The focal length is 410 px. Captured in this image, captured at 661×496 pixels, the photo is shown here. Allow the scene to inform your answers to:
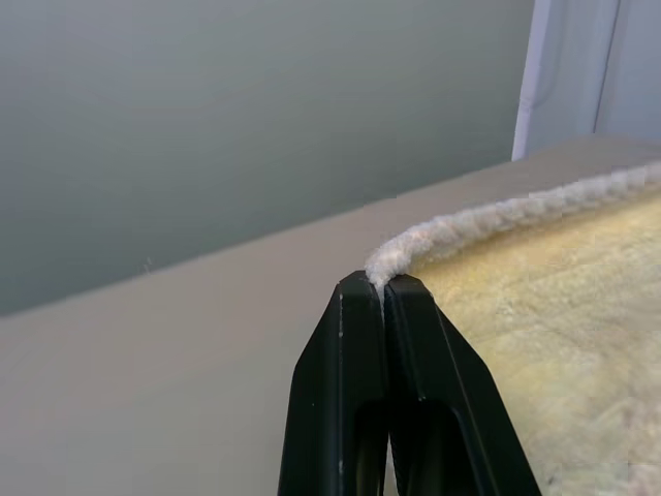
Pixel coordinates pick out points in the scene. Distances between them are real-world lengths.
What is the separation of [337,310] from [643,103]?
996 millimetres

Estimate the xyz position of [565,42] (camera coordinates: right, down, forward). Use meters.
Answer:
(0.483, -0.425, 0.829)

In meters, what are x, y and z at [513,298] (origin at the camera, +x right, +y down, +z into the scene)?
(0.051, 0.014, 0.113)

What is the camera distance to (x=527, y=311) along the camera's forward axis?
11.4 centimetres

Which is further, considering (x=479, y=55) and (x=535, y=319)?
(x=479, y=55)

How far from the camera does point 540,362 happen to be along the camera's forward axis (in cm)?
11.2

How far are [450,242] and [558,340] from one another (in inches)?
1.95

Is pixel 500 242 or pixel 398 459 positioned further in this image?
pixel 500 242

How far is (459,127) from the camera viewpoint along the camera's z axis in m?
0.849

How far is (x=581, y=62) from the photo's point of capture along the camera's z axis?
0.828 m

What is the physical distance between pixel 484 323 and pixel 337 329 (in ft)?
0.188

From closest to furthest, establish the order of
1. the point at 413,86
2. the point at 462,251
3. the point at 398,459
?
1. the point at 398,459
2. the point at 462,251
3. the point at 413,86

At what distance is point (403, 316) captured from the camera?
73 millimetres

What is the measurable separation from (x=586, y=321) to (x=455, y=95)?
0.794m

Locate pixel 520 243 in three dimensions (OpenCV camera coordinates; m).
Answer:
(0.051, -0.002, 0.109)

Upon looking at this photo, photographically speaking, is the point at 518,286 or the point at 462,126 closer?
the point at 518,286

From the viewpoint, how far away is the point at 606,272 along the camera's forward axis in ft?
0.397

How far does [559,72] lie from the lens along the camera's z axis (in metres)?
0.851

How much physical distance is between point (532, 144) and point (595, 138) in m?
0.141

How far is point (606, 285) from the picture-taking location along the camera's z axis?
0.121 metres

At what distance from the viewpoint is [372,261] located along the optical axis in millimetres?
92

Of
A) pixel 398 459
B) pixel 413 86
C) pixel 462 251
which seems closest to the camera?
pixel 398 459
